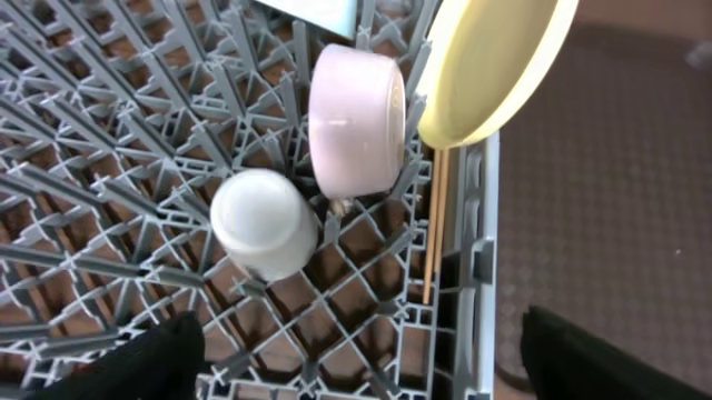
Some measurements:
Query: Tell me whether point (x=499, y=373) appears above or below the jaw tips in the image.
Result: In the image, point (x=499, y=373) is below the jaw tips.
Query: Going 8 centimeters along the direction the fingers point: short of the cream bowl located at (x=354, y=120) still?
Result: yes
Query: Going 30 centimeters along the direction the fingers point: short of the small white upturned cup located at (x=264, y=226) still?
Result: no
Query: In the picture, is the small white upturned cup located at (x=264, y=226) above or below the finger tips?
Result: The small white upturned cup located at (x=264, y=226) appears above the finger tips in the picture.
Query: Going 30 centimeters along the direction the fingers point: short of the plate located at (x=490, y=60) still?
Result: no
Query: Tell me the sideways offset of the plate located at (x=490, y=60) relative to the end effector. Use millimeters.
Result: Maybe 101 millimeters to the right.
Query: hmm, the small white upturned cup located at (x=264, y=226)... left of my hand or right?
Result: Hmm, left.
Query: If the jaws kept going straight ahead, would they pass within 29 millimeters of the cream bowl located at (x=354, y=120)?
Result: yes
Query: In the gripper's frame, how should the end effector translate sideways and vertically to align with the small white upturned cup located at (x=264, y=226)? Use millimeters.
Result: Move the gripper 58 millimeters to the left and 38 millimeters down.
